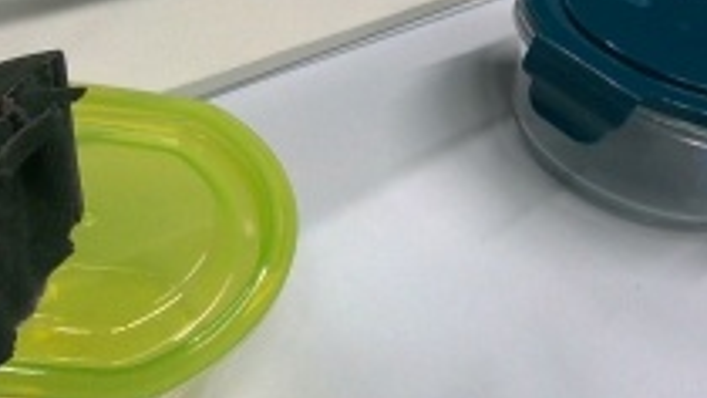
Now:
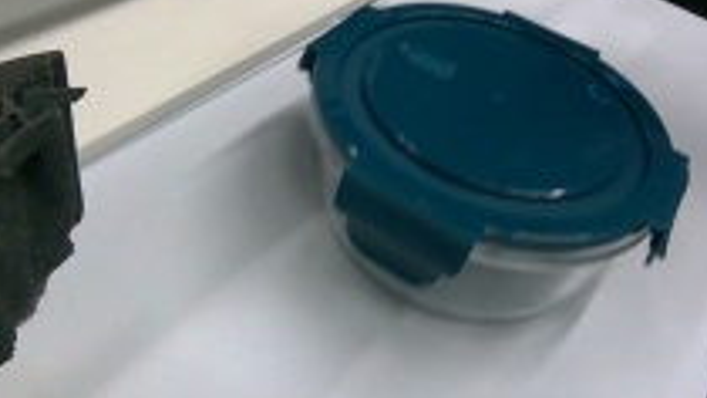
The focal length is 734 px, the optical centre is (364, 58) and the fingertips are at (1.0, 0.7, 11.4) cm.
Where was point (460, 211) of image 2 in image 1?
[646, 86]
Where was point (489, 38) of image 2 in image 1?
out of view
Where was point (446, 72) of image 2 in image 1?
[640, 3]
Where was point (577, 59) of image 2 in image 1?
out of view
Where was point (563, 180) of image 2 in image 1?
out of view
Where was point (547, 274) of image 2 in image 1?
out of view
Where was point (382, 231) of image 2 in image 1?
[566, 93]
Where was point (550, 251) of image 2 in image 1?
out of view
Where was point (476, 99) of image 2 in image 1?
[665, 24]
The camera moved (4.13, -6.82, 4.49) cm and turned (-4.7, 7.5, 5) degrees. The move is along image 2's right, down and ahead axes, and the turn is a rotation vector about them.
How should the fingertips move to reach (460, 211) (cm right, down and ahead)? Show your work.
Same point in image 1: (646, 86)
Lens distortion: small
Without the rotation = (646, 86) rotated by (4.7, -7.5, -5) degrees = (540, 6)
Disparity in y = 6 - 211 = -205 px
Pixels from centre = 6 - 58 = -52 px
Depth = (focal length * move down - pixels from centre * move ahead) / disparity = (734 * (-6.82) - (-52) * 4.49) / (-205) = (-5005.88 - (-233.48)) / (-205) = -4772.4 / (-205) = 23.3 cm
Right of the camera = (x - centre x) * depth / focal length = (460 - 364) * 23.3 / 734 = 3.0 cm
Down from the camera = (y - centre y) * depth / focal length = (211 - 58) * 23.3 / 734 = 4.9 cm
From the fingertips = (right, down, depth) - fingertips = (3.0, 4.9, 23.3) - (1.0, 0.7, 11.4) = (2.0, 4.2, 11.9) cm
Between the fingers? no
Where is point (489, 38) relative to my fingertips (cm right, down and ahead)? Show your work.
Same point in image 1: out of view, so can't triangulate
Depth: about 33.1 cm
Right of the camera = (x - centre x) * depth / focal length = (489 - 364) * 33.1 / 734 = 5.6 cm
Down from the camera = (y - centre y) * depth / focal length = (38 - 58) * 33.1 / 734 = -0.9 cm
From the fingertips = (right, down, depth) - fingertips = (5.6, -0.9, 33.1) - (1.0, 0.7, 11.4) = (4.6, -1.6, 21.7) cm
Between the fingers? no
